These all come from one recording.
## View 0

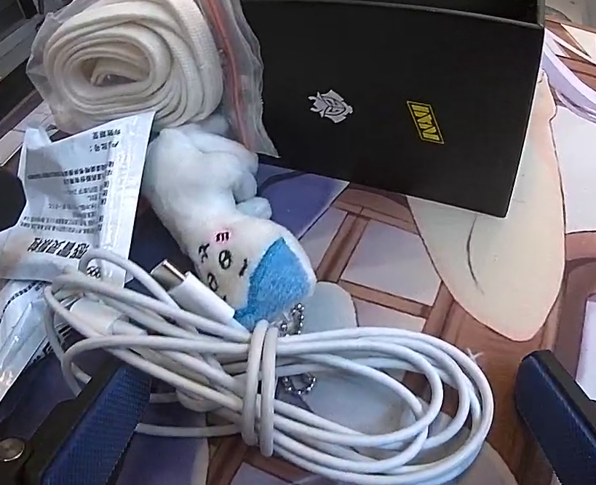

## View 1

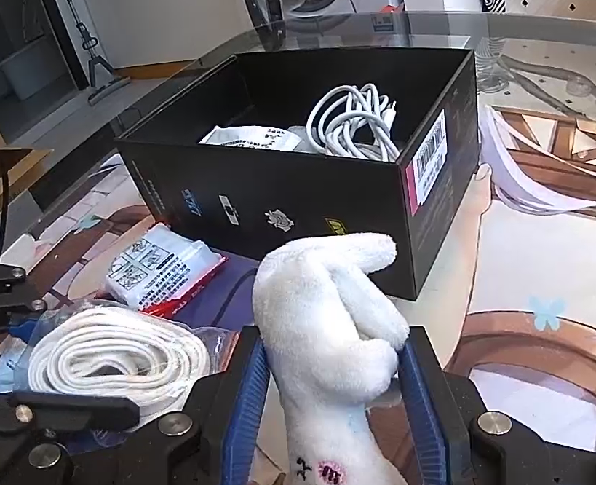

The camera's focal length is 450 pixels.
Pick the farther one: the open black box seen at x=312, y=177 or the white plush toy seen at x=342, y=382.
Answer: the open black box
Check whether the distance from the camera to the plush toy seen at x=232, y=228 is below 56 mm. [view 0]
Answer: no
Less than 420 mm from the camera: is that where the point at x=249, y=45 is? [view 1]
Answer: no
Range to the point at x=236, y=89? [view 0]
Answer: 140 mm
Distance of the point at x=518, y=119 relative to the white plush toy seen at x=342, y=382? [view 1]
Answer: 264 mm
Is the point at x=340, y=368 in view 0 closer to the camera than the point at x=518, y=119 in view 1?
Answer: yes
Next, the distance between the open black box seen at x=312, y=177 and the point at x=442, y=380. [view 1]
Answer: 105 mm
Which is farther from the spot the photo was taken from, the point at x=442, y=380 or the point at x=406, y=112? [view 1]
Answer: the point at x=406, y=112
